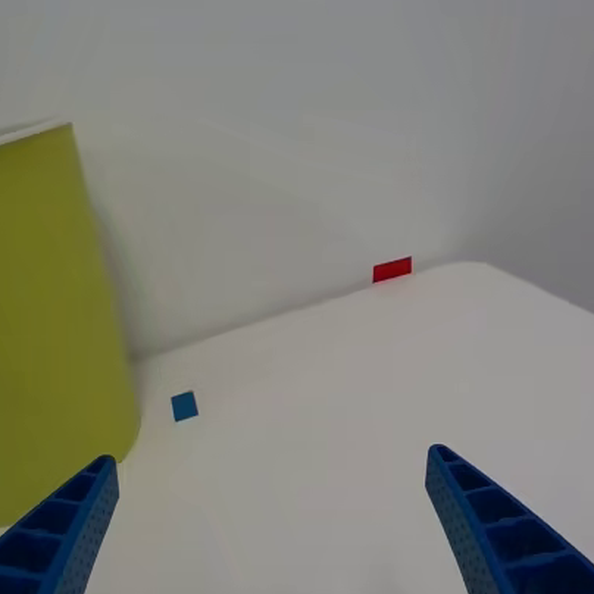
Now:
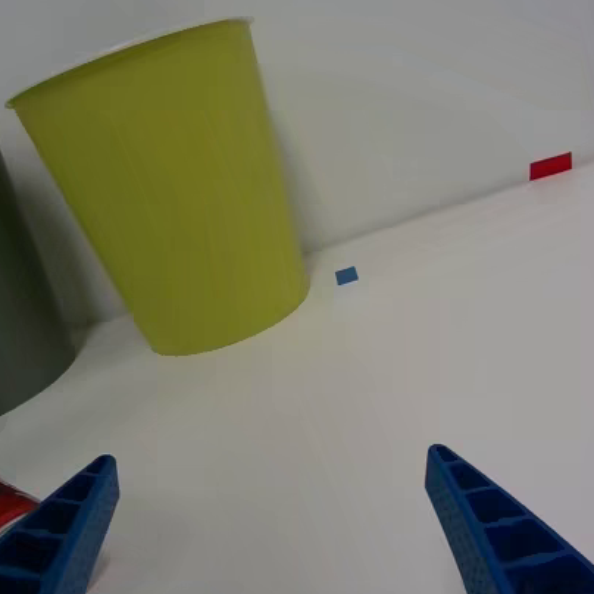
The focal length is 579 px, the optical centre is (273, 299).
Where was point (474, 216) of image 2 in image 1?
[320, 329]
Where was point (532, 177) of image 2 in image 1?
[375, 279]
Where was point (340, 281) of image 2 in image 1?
[177, 415]
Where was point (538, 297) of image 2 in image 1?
[398, 476]
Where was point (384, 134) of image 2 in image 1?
[227, 233]
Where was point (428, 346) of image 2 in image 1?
[285, 550]
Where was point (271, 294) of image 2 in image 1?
[94, 450]
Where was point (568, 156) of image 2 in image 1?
[408, 260]
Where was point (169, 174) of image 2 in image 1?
out of view
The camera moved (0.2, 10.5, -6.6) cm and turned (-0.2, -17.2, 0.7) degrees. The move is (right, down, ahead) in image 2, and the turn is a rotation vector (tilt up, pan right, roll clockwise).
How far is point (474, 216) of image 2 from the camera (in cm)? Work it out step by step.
In image 1: (320, 329)
Lens distortion: small
Corrected for the turn = (320, 329) rotated by (0.2, 17.2, -0.7) degrees = (505, 327)
Disparity in y = 327 - 216 = 111 px
Pixels from centre = 327 - 299 = 28 px
Depth = (focal length * move down - pixels from centre * move ahead) / disparity = (579 * 10.5 - 28 * (-6.6)) / 111 = (6079.5 - (-184.8)) / 111 = 6264.3 / 111 = 56.4 cm
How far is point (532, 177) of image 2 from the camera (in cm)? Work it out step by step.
In image 1: (375, 279)
Lens distortion: small
Corrected for the turn = (375, 279) rotated by (0.2, 17.2, -0.7) degrees = (570, 272)
Disparity in y = 272 - 177 = 95 px
Pixels from centre = 272 - 299 = -27 px
Depth = (focal length * move down - pixels from centre * move ahead) / disparity = (579 * 10.5 - (-27) * (-6.6)) / 95 = (6079.5 - 178.2) / 95 = 5901.3 / 95 = 62.1 cm
